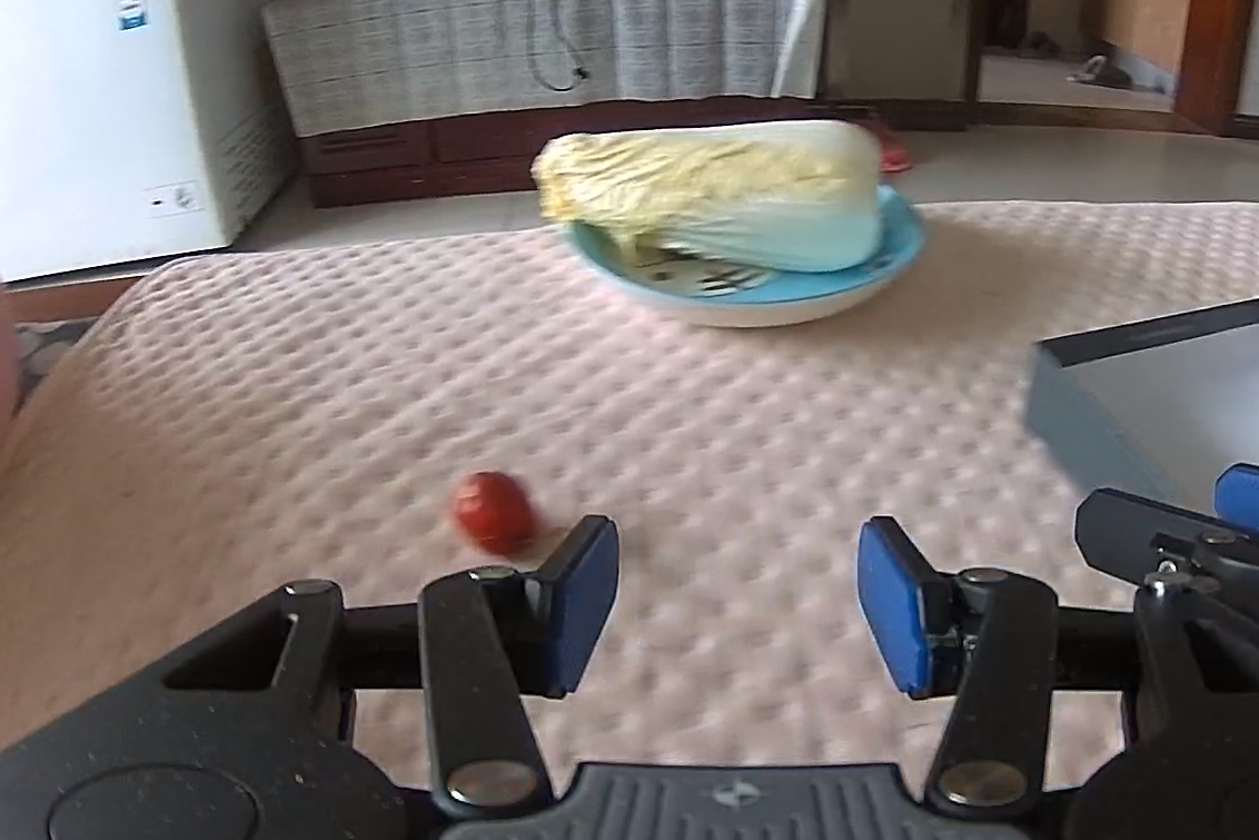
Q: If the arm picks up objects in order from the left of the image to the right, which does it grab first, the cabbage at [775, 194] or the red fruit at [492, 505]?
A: the red fruit
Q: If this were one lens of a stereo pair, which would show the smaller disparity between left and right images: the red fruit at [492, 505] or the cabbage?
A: the cabbage
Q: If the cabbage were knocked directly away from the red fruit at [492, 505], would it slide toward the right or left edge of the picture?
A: right
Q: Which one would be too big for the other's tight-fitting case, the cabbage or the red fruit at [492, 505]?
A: the cabbage
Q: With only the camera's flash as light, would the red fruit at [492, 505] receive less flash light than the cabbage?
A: no
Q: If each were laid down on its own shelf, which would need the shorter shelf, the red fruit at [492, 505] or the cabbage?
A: the red fruit
